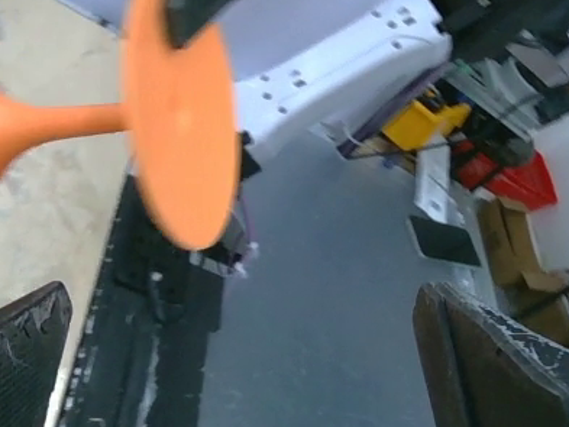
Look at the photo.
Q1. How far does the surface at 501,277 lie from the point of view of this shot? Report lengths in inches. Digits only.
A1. 108.1

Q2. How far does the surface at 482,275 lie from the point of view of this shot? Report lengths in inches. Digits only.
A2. 37.8

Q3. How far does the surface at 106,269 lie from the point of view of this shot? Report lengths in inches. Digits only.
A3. 22.0

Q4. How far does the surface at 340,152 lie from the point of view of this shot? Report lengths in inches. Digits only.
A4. 35.5

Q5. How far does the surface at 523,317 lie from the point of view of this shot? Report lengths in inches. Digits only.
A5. 98.5

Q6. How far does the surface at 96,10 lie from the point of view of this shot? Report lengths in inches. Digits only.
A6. 30.7

